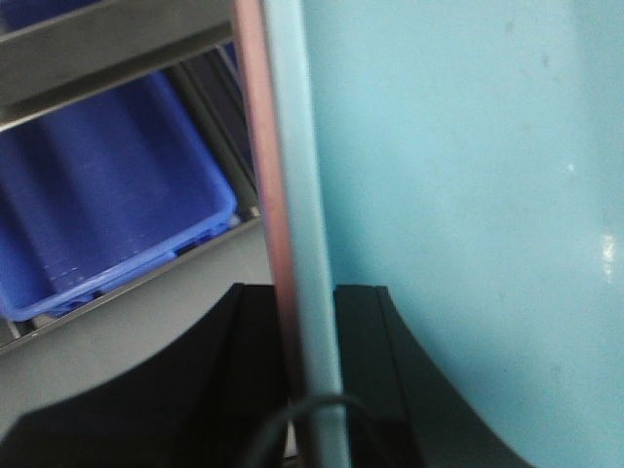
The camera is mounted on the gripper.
How far does the camera sit from the light blue box at pixel (x=467, y=195) (m)?
about 0.167 m

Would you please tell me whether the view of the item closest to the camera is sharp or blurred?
It is blurred and out of focus.

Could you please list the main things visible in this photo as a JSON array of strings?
["pale blue surface with a pinkish edge", "dark blue plastic bin", "grey metal rail", "black gripper fingers"]

From this vantage point, how far off is the dark blue ribbed bin at pixel (x=108, y=205) (m)?
about 0.792 m

Could you tell me how far apart the dark blue ribbed bin at pixel (x=108, y=205) and the point at pixel (x=256, y=146) really are (m)?
about 0.762 m

Could you tell me how far apart the steel rack rail at pixel (x=98, y=44) and the light blue box at pixel (x=467, y=195) really are (m)?
about 0.237 m

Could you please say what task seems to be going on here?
The gripper seems to be handling a pale blue item, perhaps a container, near a rack.

